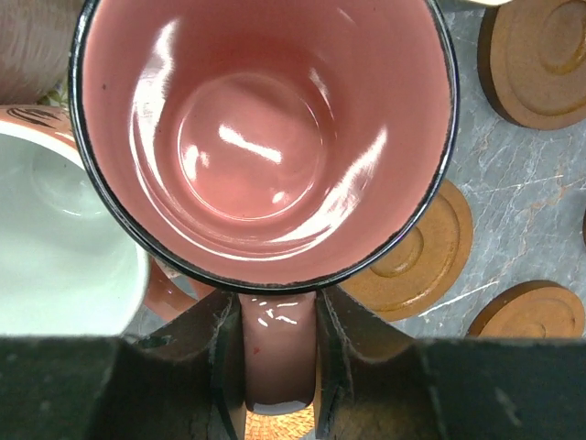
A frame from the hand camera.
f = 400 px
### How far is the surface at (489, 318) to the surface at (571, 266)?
8.5 centimetres

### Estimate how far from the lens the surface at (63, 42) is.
17.0 centimetres

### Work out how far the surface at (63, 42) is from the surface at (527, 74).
25.1 centimetres

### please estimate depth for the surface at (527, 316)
32.0 centimetres

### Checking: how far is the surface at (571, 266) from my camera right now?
32.3 centimetres

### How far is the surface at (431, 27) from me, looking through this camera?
9.4 centimetres

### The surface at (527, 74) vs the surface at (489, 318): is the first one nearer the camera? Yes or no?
Yes

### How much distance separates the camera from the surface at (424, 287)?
27.7 centimetres

